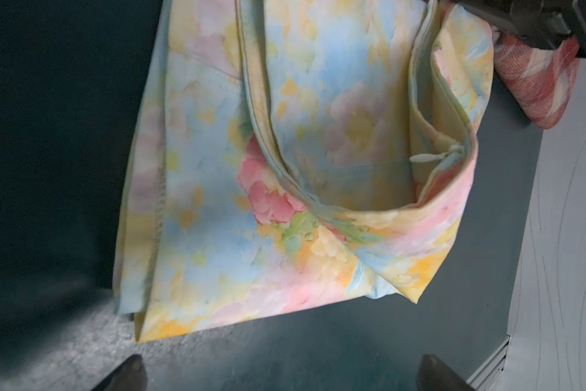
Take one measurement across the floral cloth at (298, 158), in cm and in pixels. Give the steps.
Real size ≈ 15.7 cm
Edges: (130, 158), (475, 158)
Size in the image = 475 − 130 = 345 px
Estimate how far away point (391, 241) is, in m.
0.134
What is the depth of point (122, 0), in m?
0.100
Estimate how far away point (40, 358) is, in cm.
10.4
